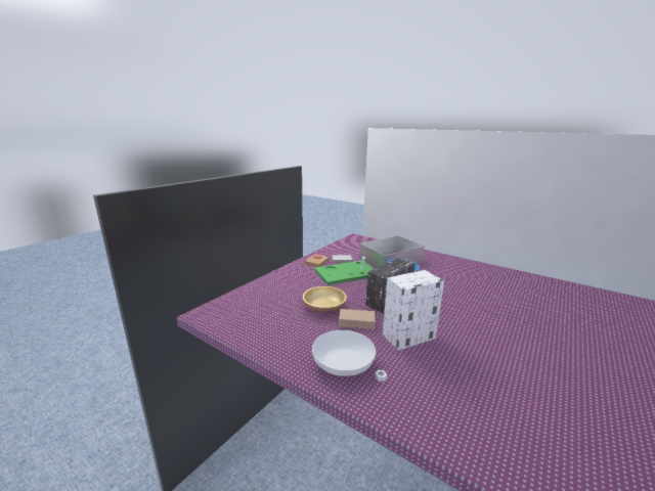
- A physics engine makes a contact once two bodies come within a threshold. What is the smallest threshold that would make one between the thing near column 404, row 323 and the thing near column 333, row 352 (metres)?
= 0.064
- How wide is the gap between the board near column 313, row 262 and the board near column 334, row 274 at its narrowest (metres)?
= 0.019
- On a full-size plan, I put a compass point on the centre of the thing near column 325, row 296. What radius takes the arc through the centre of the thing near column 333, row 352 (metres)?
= 0.232
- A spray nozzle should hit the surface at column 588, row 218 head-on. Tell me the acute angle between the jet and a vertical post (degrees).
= 90
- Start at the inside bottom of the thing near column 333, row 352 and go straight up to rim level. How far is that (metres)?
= 0.030
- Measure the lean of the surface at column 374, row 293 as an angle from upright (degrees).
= 0
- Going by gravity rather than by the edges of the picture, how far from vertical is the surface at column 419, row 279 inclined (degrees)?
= 90
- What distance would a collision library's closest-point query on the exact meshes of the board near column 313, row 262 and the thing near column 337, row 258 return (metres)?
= 0.013
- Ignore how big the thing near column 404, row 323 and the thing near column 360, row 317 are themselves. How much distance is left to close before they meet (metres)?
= 0.027
